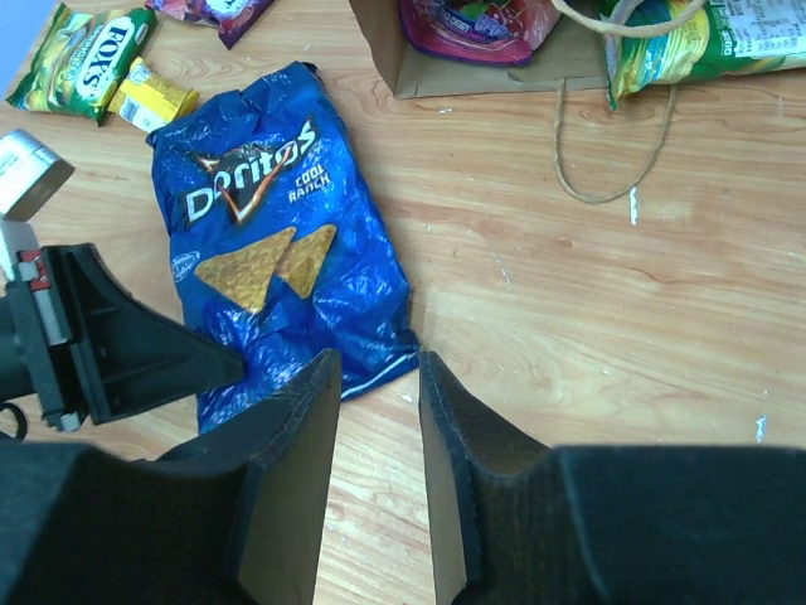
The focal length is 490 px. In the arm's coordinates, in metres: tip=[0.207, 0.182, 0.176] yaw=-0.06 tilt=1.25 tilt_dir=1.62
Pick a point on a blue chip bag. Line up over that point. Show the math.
Blue chip bag: at (290, 274)
Spot straight below the gripper: (476, 424)
Error right in the picture ≈ -0.113 m
Error up in the picture ≈ 0.098 m
Picture right, in the arm's axes = (cos(yaw), sin(yaw)) = (cos(-0.06), sin(-0.06)) = (0.998, -0.060)
Picture up, in the arm's axes = (-sin(yaw), cos(yaw)) = (0.060, 0.998)
Move = error right · picture right + error up · picture up = -0.113 · (0.998, -0.060) + 0.098 · (0.060, 0.998) = (-0.107, 0.105) m
Goal = tip + move = (0.207, 0.182) + (-0.107, 0.105) = (0.100, 0.287) m
Distance to move = √((-0.107)² + 0.105²) = 0.150 m
Lined up before moving (within 0.02 m)? 0.150 ≥ 0.02, so no
